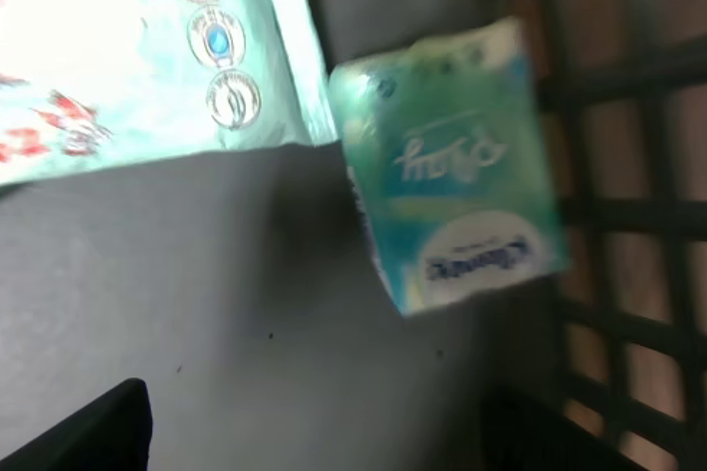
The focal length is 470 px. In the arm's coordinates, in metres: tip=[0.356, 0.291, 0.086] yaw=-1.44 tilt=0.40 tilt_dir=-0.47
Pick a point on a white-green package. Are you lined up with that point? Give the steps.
White-green package: at (431, 102)
Going straight down, the gripper lands at: (268, 323)
Offset right in the picture: about 0.041 m
Offset up in the picture: about 0.066 m
Picture right, in the arm's axes = (cos(yaw), sin(yaw)) = (cos(-1.44), sin(-1.44)) = (0.130, -0.991)
Picture up, in the arm's axes = (-sin(yaw), cos(yaw)) = (0.991, 0.130)
Move = offset right * picture right + offset up * picture up = 0.041 * (0.130, -0.991) + 0.066 * (0.991, 0.130) = (0.071, -0.032) m
Goal = tip + move = (0.356, 0.291) + (0.071, -0.032) = (0.427, 0.259) m
Distance to move = sqrt(0.071^2 + (-0.032)^2) = 0.078 m
Lined up (within 0.02 m)? 0.078 >= 0.02, so no
